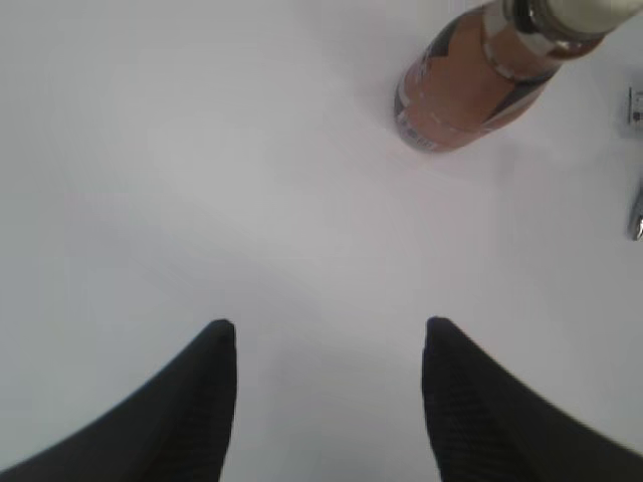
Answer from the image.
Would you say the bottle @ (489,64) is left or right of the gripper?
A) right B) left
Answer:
A
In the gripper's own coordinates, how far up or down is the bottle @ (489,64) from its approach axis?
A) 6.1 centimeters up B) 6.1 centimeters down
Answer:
A
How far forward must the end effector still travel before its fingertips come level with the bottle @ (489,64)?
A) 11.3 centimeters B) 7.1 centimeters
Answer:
A
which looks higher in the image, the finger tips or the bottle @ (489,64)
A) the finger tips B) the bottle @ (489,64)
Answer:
B
